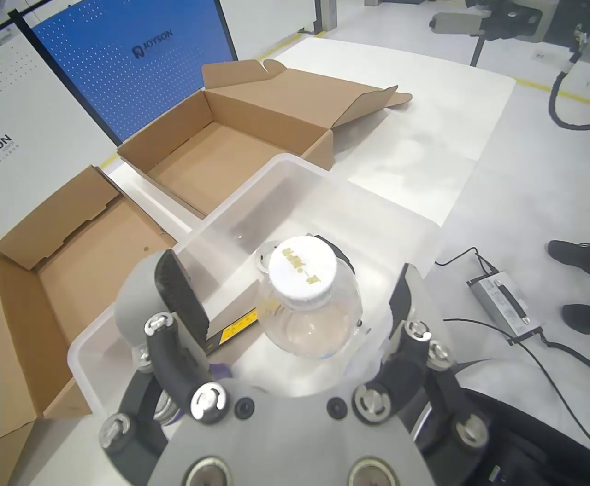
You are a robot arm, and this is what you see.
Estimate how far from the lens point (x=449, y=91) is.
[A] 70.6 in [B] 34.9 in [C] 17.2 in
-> C
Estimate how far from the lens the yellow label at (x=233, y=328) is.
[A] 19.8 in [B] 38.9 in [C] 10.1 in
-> C
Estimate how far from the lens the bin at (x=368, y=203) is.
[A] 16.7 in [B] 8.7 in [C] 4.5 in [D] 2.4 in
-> B
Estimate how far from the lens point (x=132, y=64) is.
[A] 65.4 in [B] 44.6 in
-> A
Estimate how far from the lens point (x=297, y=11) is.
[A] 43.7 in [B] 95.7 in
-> B
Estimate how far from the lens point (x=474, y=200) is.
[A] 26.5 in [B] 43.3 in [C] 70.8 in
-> B
